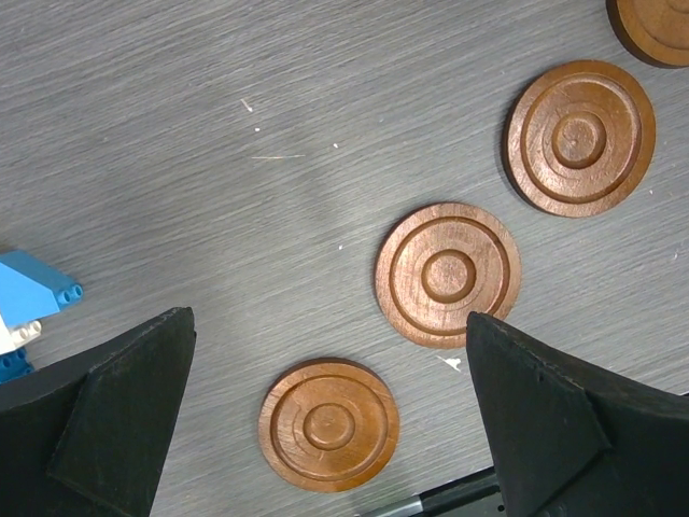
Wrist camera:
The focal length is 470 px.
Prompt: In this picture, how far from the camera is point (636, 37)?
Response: 0.322m

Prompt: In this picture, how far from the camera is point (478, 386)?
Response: 0.136m

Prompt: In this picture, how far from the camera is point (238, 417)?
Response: 0.361m

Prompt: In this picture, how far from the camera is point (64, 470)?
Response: 0.077m

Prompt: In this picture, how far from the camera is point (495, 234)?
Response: 0.341m

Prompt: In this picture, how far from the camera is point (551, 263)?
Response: 0.358m

